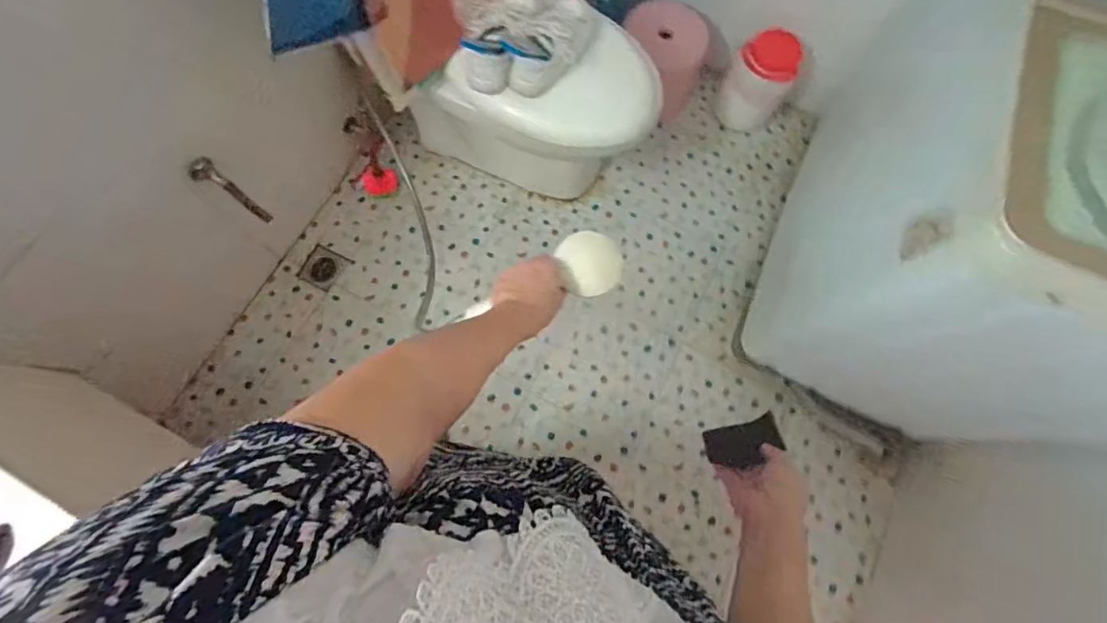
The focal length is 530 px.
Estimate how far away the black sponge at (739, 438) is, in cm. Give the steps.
Edges: (706, 457), (781, 434)
Actual size ≈ 10.1 cm
Size in pixels = √((781 - 706)² + (457 - 434)²) = 78 px
Distance = focal length × actual size / size in pixels = 530 × 10.1 / 78 = 68.6 cm
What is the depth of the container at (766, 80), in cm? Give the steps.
Edges: (786, 29), (732, 131)
Actual size ≈ 32.2 cm
Size in pixels = √((786 - 732)² + (131 - 29)²) = 115 px
Distance = focal length × actual size / size in pixels = 530 × 32.2 / 115 = 148.4 cm
